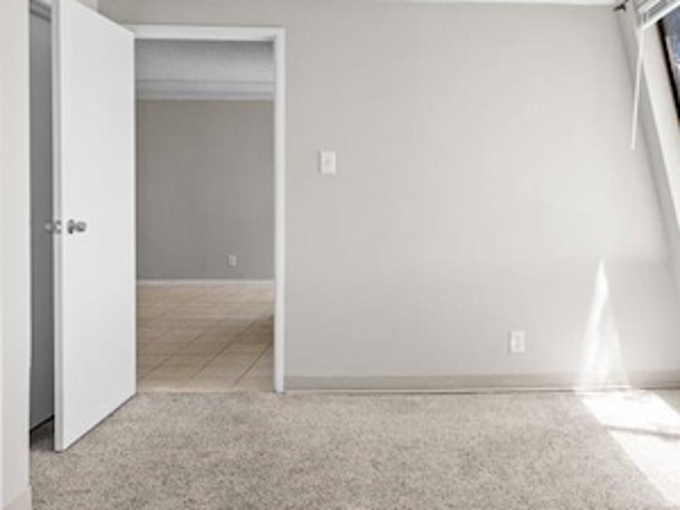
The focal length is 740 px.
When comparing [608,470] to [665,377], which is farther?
[665,377]

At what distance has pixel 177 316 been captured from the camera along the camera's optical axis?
7.02 meters

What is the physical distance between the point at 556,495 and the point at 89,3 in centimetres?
330

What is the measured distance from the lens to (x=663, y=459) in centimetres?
288

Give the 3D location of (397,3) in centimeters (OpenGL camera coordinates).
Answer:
(32, 137, -394)

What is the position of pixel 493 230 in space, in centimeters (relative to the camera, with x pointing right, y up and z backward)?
(84, 14, -396)

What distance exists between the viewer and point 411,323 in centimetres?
404

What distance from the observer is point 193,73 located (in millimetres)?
8308

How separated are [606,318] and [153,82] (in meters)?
6.63

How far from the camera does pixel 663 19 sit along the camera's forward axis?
3.43 metres

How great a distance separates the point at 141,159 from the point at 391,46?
597 cm

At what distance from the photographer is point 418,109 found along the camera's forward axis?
396cm

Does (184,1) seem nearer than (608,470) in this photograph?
No

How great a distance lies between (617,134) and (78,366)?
289cm

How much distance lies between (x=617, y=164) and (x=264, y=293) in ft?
17.0

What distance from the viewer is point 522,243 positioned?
12.9ft

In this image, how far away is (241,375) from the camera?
4.66 meters

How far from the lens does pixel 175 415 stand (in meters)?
3.83

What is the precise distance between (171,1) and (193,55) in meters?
3.18

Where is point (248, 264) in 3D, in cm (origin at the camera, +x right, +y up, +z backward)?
(-107, -9, -937)

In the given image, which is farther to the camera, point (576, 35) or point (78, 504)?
point (576, 35)
